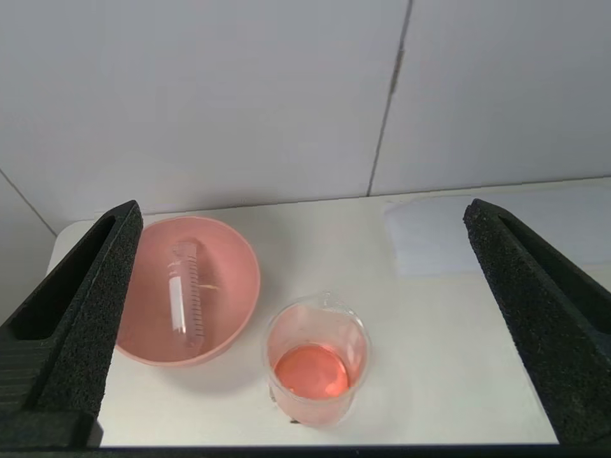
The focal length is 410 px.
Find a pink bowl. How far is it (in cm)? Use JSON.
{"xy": [228, 261], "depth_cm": 42.8}
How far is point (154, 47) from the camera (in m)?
0.331
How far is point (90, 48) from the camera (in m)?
0.327
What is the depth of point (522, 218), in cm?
48.3
